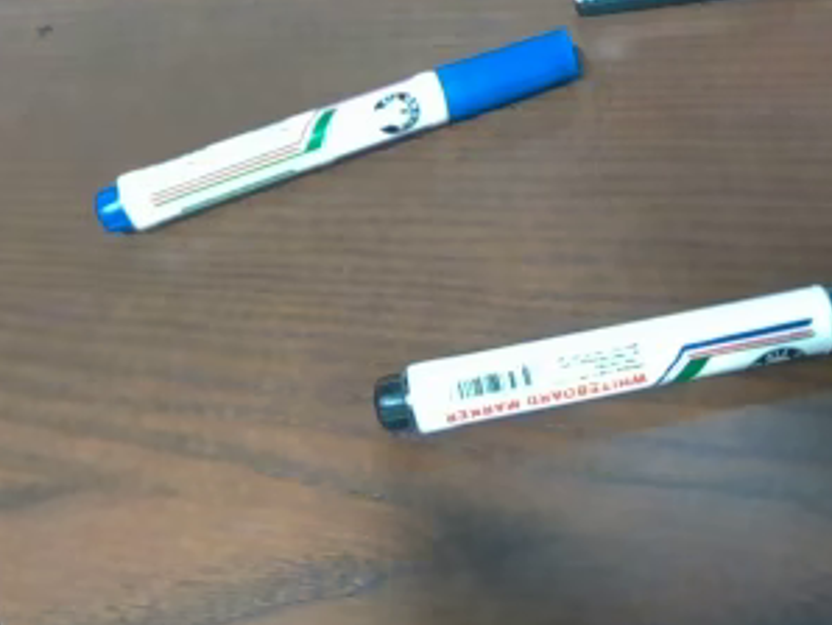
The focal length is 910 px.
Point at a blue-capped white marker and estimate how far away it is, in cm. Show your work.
Position in the image: (484, 82)
Opposite edges: (100, 213), (575, 50)
Apparent size = √((575 - 100)² + (213 - 50)²) = 502 px
Real size ≈ 13.8 cm
Depth = focal length · real size / apparent size = 910 · 13.8 / 502 = 25.0 cm
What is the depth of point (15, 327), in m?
0.249
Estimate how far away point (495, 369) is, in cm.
19.9
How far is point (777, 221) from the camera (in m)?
0.223
